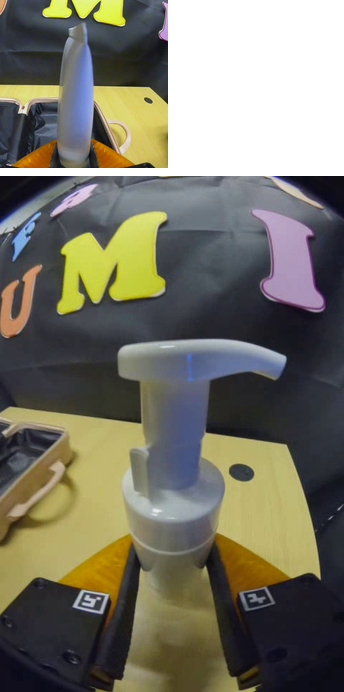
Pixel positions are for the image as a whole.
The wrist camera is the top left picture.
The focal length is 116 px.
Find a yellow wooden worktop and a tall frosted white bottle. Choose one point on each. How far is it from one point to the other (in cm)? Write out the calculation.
Yellow wooden worktop: at (156, 130), depth ≈ 35.1 cm
Tall frosted white bottle: at (75, 104), depth ≈ 8.7 cm
Offset in the image plane ≈ 35.9 cm
Depth offset = 35.1 - 8.7 = 26.4 cm
Distance = sqrt(offset in the image plane^2 + depth offset^2) = sqrt(35.9^2 + 26.4^2) = 44.6 cm
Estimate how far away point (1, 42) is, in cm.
36.2
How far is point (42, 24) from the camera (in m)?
0.356
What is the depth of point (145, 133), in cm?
33.9
